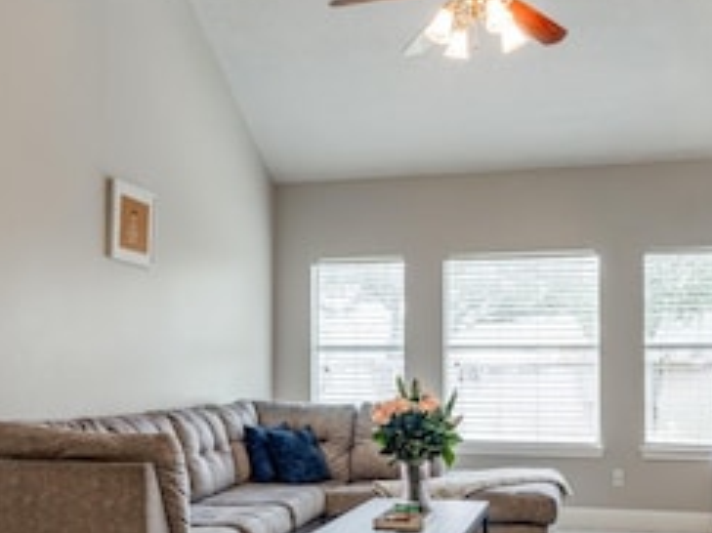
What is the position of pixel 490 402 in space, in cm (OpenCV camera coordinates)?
(106, 110, 608)

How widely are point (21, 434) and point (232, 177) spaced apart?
10.7 ft

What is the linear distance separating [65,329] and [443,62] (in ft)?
9.92

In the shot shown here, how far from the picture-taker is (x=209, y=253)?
5587mm

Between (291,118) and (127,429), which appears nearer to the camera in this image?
(127,429)

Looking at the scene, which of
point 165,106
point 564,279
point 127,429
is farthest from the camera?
point 564,279

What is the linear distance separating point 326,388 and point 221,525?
3.14 metres

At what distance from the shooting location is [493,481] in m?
4.40

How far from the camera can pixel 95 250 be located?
169 inches

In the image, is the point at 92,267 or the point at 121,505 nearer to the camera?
the point at 121,505

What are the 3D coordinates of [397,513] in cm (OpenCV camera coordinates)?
(17, 106, 320)

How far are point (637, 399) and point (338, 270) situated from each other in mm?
2590

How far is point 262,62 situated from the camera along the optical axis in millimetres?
5722

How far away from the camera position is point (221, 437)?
4817 mm

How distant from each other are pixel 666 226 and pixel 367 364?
2526 millimetres

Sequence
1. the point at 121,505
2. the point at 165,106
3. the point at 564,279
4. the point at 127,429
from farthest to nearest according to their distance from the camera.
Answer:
the point at 564,279 > the point at 165,106 > the point at 127,429 > the point at 121,505

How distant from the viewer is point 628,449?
5662 mm

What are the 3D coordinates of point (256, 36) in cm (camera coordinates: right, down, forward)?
(-66, -149, 554)

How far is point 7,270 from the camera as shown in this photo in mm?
3613

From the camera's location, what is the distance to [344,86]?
5748 millimetres

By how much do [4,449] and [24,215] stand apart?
121cm

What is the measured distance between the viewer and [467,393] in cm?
614
